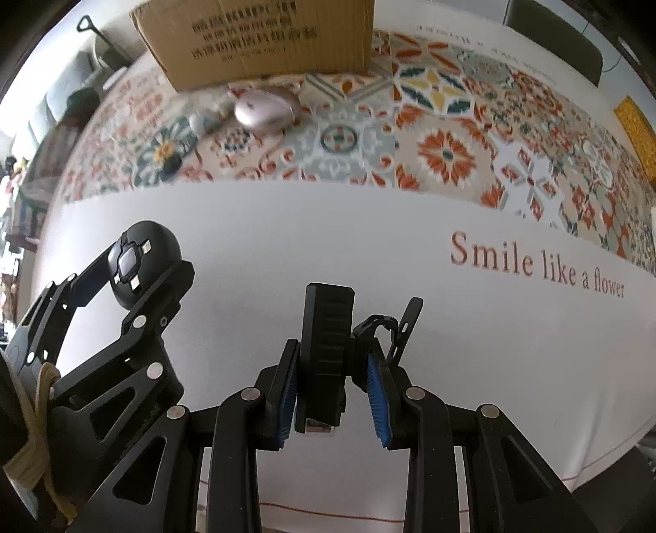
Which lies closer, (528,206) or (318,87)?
(528,206)

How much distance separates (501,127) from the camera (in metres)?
0.180

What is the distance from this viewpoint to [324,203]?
17.5 centimetres

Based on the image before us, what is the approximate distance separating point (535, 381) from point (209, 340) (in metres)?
0.261

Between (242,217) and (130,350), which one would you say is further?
(242,217)

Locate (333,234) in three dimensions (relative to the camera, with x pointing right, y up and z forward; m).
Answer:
(0.001, 0.033, 0.171)

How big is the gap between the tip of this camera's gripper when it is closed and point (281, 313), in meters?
0.053

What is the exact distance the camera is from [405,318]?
12.0 centimetres

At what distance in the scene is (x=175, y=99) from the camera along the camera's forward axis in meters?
0.212

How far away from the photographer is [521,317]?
0.154 meters

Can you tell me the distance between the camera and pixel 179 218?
18.2 centimetres

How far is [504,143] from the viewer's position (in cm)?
17.6

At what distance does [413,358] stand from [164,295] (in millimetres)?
153

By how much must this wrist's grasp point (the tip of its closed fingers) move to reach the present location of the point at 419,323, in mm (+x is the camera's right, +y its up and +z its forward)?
(57, 9, 30)

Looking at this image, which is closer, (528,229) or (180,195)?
(528,229)

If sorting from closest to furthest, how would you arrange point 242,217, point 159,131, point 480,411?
point 480,411 → point 242,217 → point 159,131

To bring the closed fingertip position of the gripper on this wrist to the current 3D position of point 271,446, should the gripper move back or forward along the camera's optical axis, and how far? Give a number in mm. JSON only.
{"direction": "back", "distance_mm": 66}

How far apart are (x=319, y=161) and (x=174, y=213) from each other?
0.431 ft

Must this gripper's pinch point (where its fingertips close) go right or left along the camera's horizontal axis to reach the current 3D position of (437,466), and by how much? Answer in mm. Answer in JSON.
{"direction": "right", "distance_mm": 24}

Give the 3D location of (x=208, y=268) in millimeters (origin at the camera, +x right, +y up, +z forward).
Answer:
(-92, 11, 174)

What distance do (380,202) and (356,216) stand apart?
21 mm

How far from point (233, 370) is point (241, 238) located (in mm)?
96

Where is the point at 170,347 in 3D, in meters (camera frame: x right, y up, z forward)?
(-0.129, -0.052, 0.167)

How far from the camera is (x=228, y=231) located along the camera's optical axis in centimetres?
17.7

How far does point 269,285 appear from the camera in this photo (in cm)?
16.9

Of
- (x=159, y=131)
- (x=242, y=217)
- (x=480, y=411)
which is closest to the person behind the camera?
(x=480, y=411)

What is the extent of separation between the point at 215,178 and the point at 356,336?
173 mm
